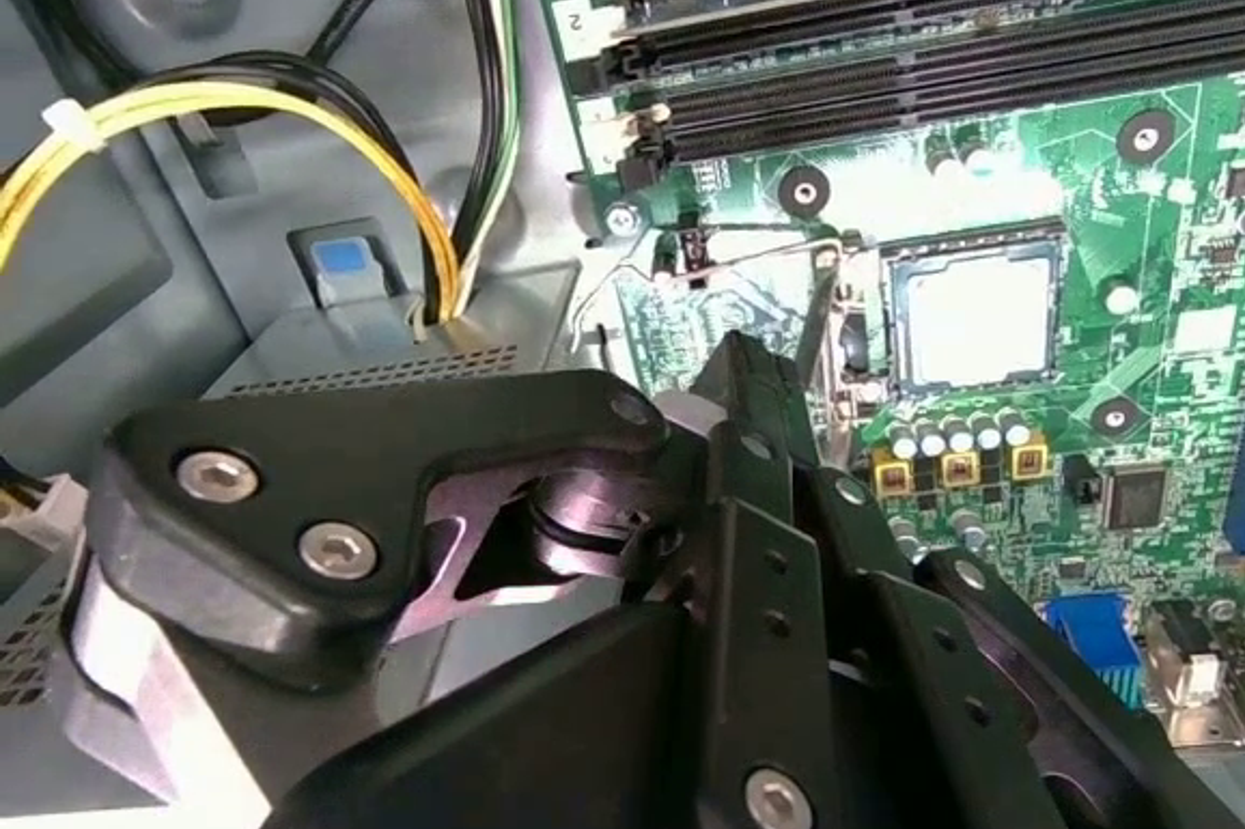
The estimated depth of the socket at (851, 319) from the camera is 211 mm.
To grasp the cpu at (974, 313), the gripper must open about 38 mm.
